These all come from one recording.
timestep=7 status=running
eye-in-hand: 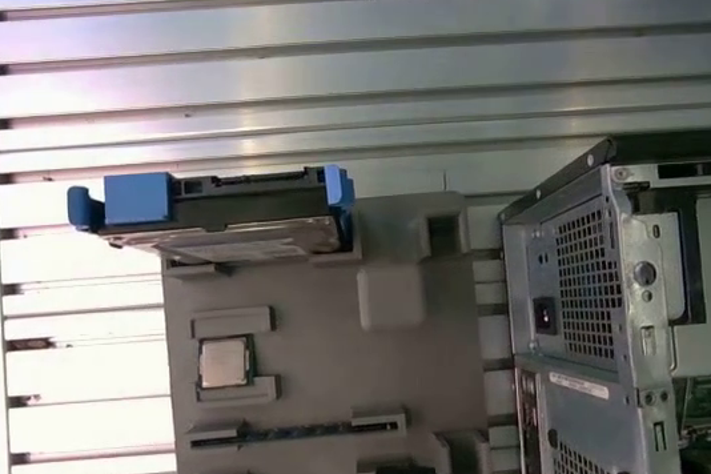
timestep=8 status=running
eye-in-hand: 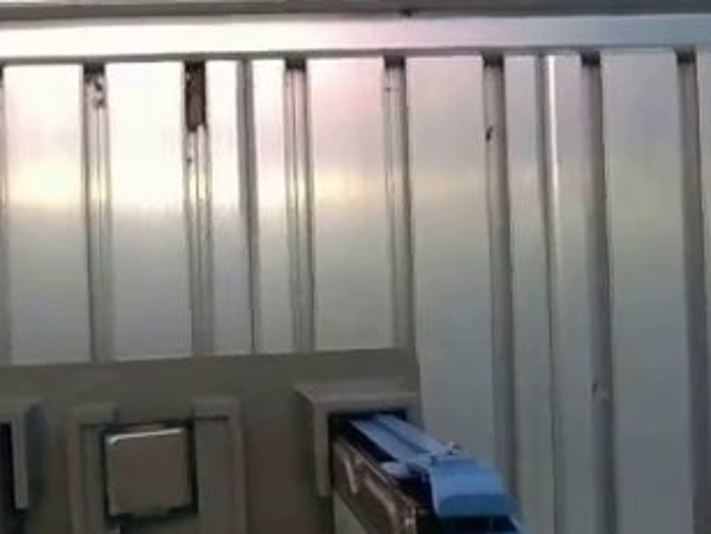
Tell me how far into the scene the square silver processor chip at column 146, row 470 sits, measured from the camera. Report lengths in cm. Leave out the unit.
34.2
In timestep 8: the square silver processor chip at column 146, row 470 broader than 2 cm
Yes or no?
Yes.
